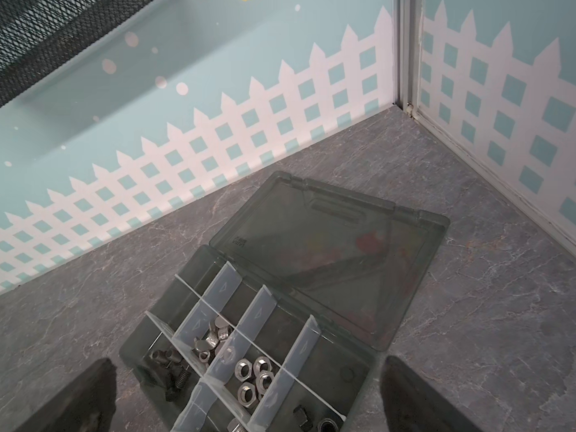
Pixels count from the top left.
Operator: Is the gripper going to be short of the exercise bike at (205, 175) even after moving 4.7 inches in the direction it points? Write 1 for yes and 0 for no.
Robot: Exercise bike not visible.
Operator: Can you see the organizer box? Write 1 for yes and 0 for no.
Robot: 1
